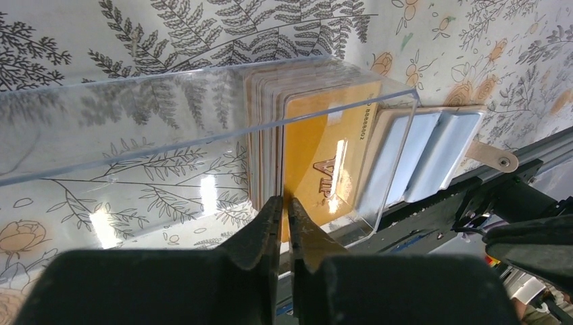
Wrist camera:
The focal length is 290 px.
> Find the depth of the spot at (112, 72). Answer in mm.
119 mm, roughly.
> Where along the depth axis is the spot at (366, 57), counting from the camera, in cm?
Looks like 18 cm.
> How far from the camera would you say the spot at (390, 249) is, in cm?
Roughly 37 cm from the viewpoint.
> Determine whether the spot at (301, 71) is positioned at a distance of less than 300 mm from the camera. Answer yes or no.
Yes
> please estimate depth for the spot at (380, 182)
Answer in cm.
25 cm, roughly.
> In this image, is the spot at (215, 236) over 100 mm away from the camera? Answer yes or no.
Yes
